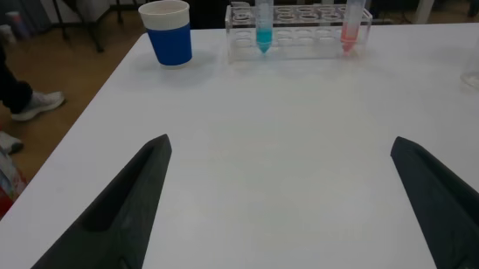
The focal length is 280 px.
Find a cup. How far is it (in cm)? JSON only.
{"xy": [175, 35], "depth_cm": 44.2}
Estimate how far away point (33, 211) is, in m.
0.27
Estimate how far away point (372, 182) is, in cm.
29.3
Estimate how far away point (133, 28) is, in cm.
266.7
